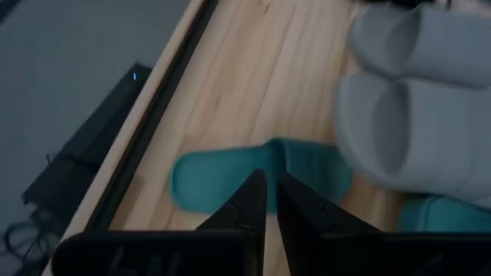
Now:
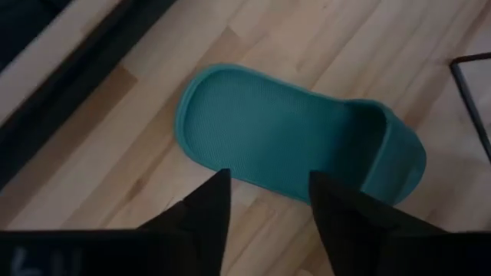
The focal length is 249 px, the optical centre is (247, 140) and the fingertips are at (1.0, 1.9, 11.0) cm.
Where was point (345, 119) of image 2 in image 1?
[270, 153]
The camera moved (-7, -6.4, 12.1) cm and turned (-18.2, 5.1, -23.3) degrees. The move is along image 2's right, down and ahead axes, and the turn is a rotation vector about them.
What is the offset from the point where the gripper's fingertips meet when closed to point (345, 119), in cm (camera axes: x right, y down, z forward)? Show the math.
Same point in image 1: (270, 153)
Lens distortion: small
With the camera's turn undone = (270, 153) rotated by (18.2, -5.1, 23.3) degrees = (258, 78)
Disparity in x = 258 - 345 = -87 px
Pixels from centre = 258 - 247 = 11 px
Depth = (focal length · move right - pixels from centre · move ahead) / disparity = (249 · (-7) - 11 · 12.1) / (-87) = (-1743 - 133.1) / (-87) = -1876.1 / (-87) = 21.6 cm
Right of the camera = (x - centre x) · depth / focal length = (345 - 247) · 21.6 / 249 = 8.5 cm
Down from the camera = (y - centre y) · depth / focal length = (119 - 140) · 21.6 / 249 = -1.8 cm
From the fingertips = (right, down, depth) - fingertips = (8.5, -1.8, 21.6) - (1.0, 1.9, 11.0) = (7.5, -3.7, 10.6) cm
Between the fingers? no
